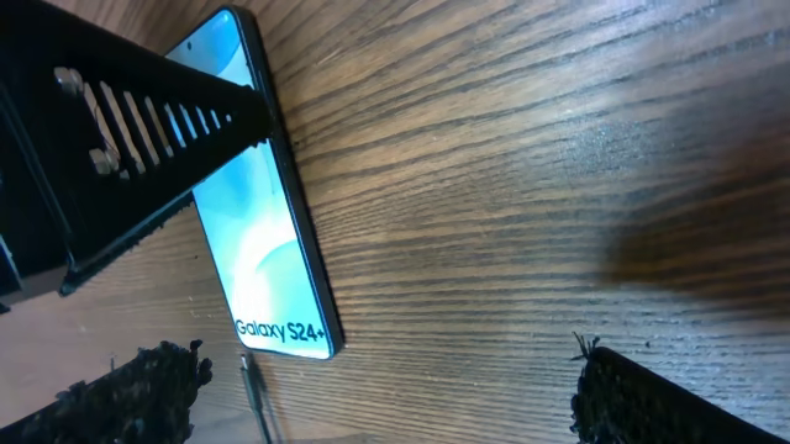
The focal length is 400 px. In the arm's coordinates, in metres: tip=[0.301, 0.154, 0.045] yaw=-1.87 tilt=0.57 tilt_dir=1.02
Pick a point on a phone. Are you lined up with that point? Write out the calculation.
Phone: at (267, 247)
Where the gripper would land: (474, 282)
Error right in the picture ≈ -0.099 m
Error up in the picture ≈ -0.005 m (measured in the arm's xy plane; from this camera angle, the point appears above the landing spot)
Picture right, in the arm's axes = (cos(yaw), sin(yaw)) = (cos(-1.87), sin(-1.87)) = (-0.295, -0.956)
Picture up, in the arm's axes = (-sin(yaw), cos(yaw)) = (0.956, -0.295)
Move = error right * picture right + error up * picture up = -0.099 * (-0.295, -0.956) + (-0.005) * (0.956, -0.295) = (0.024, 0.096) m
New position = tip + move = (0.301, 0.154) + (0.024, 0.096) = (0.325, 0.250) m
Length of the move = sqrt(0.024^2 + 0.096^2) = 0.099 m
Lined up (within 0.02 m)? 0.099 >= 0.02, so no
